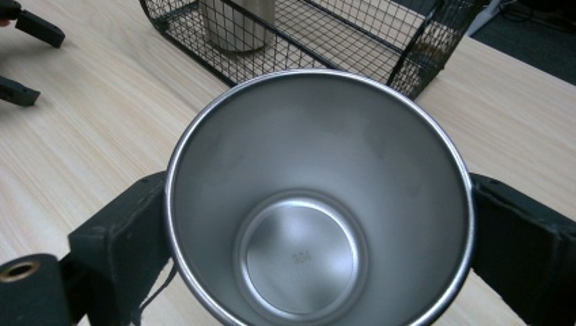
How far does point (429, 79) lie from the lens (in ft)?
1.117

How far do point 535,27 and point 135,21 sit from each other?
7.079 ft

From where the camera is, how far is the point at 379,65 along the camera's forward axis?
37.5 cm

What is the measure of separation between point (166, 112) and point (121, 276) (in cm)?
27.7

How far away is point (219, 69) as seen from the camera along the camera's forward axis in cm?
35.1

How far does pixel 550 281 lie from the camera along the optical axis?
0.060 m

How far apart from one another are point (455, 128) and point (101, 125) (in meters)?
0.376

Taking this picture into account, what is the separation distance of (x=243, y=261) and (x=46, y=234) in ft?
0.705

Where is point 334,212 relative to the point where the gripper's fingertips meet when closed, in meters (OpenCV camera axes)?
(0.011, 0.014, 0.010)

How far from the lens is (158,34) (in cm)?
37.9

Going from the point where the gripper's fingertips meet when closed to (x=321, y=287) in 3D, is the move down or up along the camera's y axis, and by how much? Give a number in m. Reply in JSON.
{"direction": "down", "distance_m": 0.039}

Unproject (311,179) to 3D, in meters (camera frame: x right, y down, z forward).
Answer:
(0.010, 0.007, 0.122)

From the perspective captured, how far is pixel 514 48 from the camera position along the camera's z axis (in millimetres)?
1554

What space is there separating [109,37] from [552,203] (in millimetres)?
527

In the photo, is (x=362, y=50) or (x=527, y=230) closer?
(x=527, y=230)

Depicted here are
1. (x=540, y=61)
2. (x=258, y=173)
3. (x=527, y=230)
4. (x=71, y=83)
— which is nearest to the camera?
(x=527, y=230)

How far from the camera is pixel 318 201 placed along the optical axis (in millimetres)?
125

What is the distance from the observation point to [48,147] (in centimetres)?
27.7

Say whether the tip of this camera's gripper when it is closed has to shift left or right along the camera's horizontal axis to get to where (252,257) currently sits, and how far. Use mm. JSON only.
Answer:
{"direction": "left", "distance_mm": 22}

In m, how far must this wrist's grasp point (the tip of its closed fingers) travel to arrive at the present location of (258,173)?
0.020

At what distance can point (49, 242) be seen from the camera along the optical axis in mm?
230

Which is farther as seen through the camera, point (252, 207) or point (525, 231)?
point (252, 207)

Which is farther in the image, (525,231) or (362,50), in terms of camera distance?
(362,50)

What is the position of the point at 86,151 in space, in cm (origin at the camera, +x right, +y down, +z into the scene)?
(-19.0, -1.1, 27.7)

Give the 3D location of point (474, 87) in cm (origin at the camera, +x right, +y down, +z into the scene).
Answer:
(23.5, -9.4, 36.8)

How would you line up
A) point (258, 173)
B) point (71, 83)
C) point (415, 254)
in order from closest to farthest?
point (415, 254) → point (258, 173) → point (71, 83)

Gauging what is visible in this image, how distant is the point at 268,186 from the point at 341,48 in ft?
1.071
